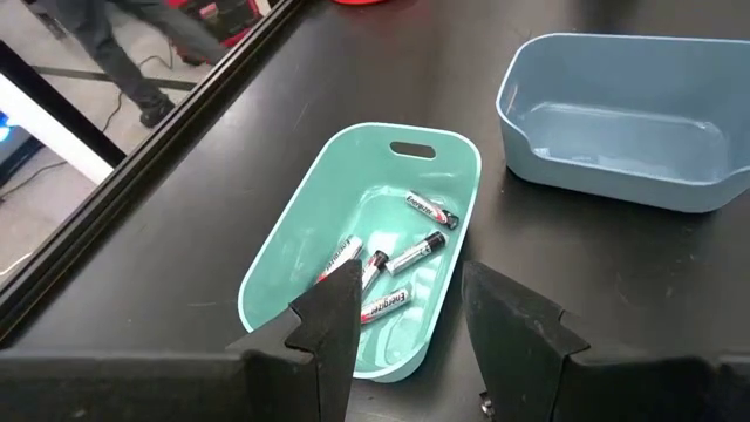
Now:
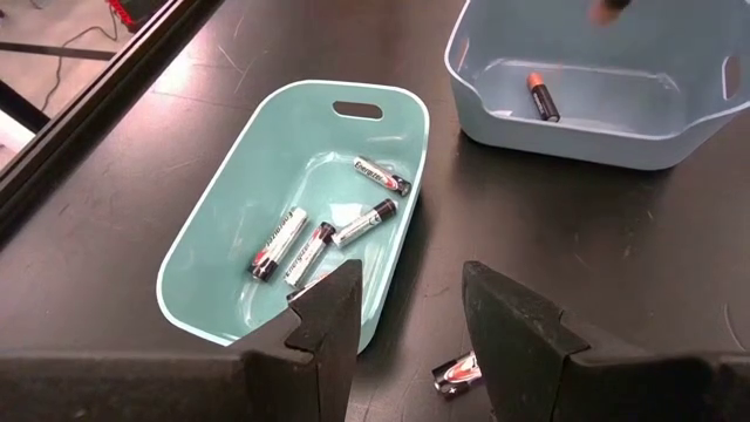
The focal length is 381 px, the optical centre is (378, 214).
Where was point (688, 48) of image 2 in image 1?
[730, 98]
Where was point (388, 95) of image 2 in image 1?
[442, 138]
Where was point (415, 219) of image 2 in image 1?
[463, 252]
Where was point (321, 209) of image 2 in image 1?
[375, 238]
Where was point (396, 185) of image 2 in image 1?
[445, 219]
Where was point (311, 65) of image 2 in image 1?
[364, 103]
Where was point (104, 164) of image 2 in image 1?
[178, 189]
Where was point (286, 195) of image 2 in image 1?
[343, 224]
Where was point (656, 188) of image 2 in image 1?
[698, 231]
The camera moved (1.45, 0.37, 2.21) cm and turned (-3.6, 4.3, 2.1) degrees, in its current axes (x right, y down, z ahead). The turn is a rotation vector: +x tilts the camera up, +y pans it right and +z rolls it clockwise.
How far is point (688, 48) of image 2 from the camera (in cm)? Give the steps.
Same point in image 1: (730, 98)
Lens distortion: small
With the camera's turn undone = (730, 98) rotated by (3.6, -4.3, -2.1) degrees = (682, 68)
Disparity in y = 68 - 48 = 20 px
Pixels from centre = 68 - 214 = -146 px
Depth = (focal length * move down - pixels from centre * move ahead) / disparity = (381 * 0.37 - (-146) * 2.21) / 20 = (140.97 - (-322.66)) / 20 = 463.63 / 20 = 23.2 cm
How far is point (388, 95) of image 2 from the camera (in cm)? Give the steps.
Same point in image 1: (442, 138)
Lens distortion: small
With the camera's turn undone = (442, 138) rotated by (3.6, -4.3, -2.1) degrees = (410, 112)
Disparity in x = 410 - 388 = 22 px
Pixels from centre = 410 - 378 = 32 px
Depth = (focal length * move right - pixels from centre * move ahead) / disparity = (381 * 1.45 - 32 * 2.21) / 22 = (552.45 - 70.72) / 22 = 481.73 / 22 = 21.9 cm
